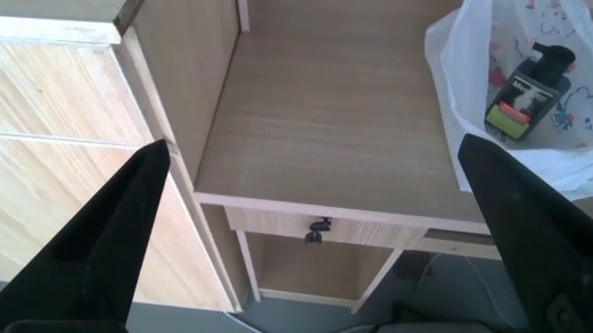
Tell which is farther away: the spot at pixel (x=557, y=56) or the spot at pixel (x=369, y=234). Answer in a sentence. I think the spot at pixel (x=369, y=234).
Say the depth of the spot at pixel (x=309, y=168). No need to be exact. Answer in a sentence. The spot at pixel (x=309, y=168) sits about 49 cm away.
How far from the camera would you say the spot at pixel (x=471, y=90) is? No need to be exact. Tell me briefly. Close to 49 cm.
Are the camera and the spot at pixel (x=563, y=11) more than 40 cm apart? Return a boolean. True
